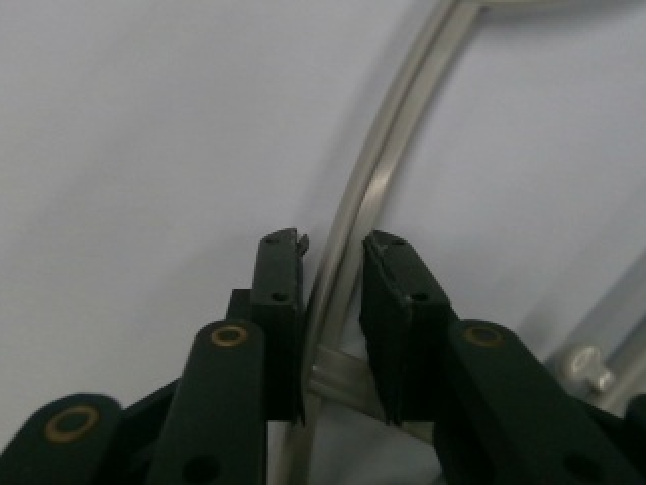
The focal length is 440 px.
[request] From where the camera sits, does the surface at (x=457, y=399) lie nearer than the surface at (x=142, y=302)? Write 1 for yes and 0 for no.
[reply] 1
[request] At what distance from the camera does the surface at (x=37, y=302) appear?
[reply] Looks like 4.4 inches.
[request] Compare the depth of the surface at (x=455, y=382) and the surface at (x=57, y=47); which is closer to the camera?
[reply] That would be the surface at (x=455, y=382).
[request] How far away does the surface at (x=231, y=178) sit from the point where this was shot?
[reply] The surface at (x=231, y=178) sits about 4.6 inches away.
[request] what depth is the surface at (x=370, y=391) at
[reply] The camera is 3.7 inches from the surface at (x=370, y=391).
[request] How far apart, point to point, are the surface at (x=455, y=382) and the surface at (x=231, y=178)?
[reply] The distance is about 3.0 inches.
